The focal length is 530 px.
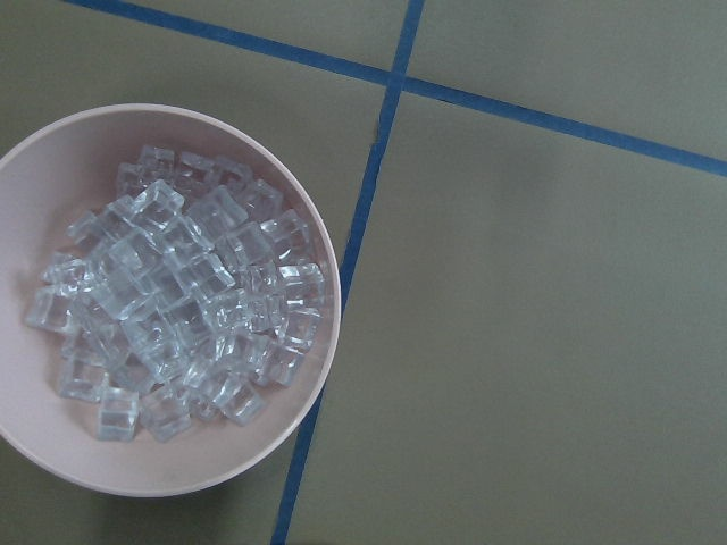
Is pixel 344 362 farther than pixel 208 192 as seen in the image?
Yes

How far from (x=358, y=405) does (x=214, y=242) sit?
15.4 cm

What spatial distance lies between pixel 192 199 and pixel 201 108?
0.08 m

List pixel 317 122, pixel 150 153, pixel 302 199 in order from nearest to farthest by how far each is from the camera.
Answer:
1. pixel 302 199
2. pixel 150 153
3. pixel 317 122

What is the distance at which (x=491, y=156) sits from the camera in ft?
1.20

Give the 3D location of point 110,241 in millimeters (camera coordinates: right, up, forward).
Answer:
(-150, 17, 310)

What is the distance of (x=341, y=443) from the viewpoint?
0.37 metres

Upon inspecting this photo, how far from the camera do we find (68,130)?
267mm

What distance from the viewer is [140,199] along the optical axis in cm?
30.9

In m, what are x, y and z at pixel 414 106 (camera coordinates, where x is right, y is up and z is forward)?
(0.034, 0.113, 0.362)

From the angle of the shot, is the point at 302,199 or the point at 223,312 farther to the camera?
the point at 223,312

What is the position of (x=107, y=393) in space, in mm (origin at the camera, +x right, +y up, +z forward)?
(-156, -74, 318)

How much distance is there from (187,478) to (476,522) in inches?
8.33

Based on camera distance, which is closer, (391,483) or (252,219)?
(252,219)

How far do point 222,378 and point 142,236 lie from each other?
3.79 inches

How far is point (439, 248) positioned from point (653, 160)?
163 mm

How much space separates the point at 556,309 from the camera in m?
0.37

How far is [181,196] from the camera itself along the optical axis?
31.3 cm

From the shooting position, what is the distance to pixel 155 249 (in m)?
0.31

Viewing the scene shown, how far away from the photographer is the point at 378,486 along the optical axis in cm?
37.5

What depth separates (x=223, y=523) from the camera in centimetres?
37.3

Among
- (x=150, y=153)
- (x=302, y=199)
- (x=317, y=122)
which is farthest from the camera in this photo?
(x=317, y=122)

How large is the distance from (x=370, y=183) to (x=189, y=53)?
0.15m
